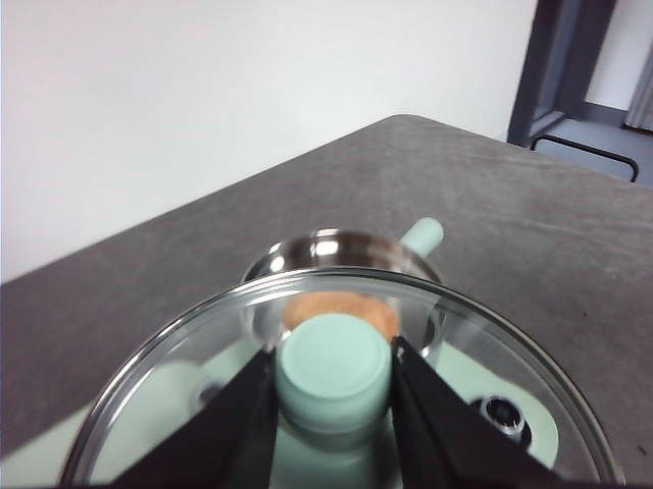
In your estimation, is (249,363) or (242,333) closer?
(249,363)

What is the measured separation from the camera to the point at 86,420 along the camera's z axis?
0.149 metres

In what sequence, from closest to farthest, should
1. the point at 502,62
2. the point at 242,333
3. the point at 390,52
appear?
the point at 242,333, the point at 390,52, the point at 502,62

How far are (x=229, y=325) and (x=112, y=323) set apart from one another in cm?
37.4

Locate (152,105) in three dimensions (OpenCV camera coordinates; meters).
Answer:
(-0.237, -0.182, 0.608)

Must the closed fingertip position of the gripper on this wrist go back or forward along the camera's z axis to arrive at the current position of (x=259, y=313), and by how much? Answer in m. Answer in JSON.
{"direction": "forward", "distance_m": 0.074}

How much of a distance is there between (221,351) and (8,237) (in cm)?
49.2

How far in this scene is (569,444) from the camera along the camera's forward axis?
14.5cm

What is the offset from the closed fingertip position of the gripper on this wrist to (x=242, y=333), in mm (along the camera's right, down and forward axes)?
(-39, 8, 71)

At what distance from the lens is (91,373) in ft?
1.485

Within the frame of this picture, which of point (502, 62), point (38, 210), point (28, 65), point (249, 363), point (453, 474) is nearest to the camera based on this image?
point (453, 474)

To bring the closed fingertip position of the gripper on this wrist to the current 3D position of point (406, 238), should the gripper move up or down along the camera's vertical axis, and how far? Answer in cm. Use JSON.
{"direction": "up", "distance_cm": 3.5}

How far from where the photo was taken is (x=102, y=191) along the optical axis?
0.605 metres

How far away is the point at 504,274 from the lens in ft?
1.917

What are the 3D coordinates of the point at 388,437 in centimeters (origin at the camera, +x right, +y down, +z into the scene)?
(1.4, 5.0, 12.0)

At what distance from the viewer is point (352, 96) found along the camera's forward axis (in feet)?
2.930

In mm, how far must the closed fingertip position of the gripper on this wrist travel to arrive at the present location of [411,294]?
79

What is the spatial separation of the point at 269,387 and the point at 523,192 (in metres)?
0.734

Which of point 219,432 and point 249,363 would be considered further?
point 249,363

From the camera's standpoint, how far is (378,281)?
197 mm

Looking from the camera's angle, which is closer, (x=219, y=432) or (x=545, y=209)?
(x=219, y=432)

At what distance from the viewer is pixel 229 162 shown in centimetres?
73.8

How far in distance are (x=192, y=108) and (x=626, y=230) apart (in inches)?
25.24

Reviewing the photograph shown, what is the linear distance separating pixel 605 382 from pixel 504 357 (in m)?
0.356

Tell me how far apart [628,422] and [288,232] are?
441 millimetres

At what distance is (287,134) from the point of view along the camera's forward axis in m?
0.808

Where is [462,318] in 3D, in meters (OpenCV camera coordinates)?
(0.052, 0.030, 0.188)
